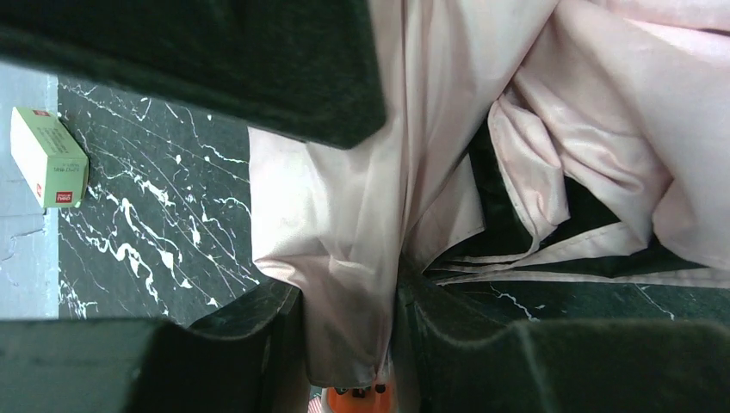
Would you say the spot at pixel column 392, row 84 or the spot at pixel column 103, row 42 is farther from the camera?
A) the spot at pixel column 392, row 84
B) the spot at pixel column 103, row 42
A
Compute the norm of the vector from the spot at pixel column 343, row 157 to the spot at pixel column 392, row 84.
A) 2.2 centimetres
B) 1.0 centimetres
A
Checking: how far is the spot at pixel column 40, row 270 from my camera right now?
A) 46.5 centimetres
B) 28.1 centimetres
A
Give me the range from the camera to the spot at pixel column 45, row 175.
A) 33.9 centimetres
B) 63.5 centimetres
A
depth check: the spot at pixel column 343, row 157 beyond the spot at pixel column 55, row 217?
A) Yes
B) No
B
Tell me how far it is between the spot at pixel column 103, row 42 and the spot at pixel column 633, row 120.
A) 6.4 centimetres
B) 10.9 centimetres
B
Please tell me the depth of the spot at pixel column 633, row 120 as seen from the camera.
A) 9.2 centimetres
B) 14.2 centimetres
A
